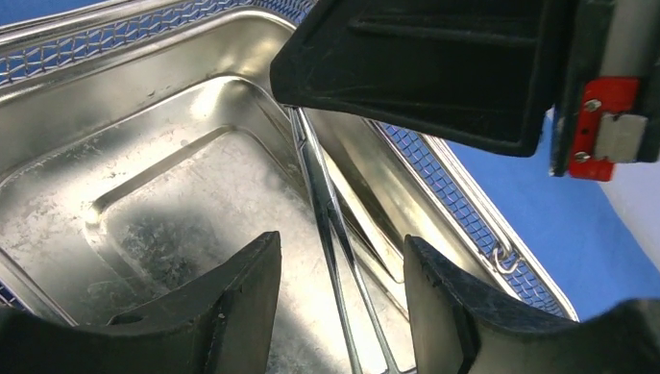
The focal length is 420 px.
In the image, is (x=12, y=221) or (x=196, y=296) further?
(x=12, y=221)

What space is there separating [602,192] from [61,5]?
0.518m

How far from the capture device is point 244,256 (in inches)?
4.74

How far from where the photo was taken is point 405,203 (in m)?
0.224

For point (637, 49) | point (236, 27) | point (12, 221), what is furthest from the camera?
point (236, 27)

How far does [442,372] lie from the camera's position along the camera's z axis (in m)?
0.087

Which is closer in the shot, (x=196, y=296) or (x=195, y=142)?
(x=196, y=296)

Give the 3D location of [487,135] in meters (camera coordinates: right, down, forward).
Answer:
(0.035, -0.011, 0.090)

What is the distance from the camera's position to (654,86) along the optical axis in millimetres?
63

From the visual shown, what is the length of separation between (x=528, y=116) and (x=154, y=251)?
0.489 feet

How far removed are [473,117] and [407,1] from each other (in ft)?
0.100

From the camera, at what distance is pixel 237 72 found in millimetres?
226

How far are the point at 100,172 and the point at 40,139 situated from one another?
23 millimetres

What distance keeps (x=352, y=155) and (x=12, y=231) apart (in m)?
0.148

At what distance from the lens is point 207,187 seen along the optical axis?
196 mm

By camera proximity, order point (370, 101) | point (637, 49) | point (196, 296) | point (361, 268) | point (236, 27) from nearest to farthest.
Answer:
point (637, 49), point (196, 296), point (370, 101), point (236, 27), point (361, 268)

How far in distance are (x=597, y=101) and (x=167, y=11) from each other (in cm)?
14.5

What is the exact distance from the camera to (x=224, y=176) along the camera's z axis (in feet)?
0.666

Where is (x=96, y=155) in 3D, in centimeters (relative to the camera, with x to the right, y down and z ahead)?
(-9.6, -1.3, 17.5)

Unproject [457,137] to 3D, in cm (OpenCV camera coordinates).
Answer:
(3.0, -1.1, 9.5)

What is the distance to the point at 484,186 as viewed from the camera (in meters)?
0.327

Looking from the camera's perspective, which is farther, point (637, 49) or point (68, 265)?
point (68, 265)

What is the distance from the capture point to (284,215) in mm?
213
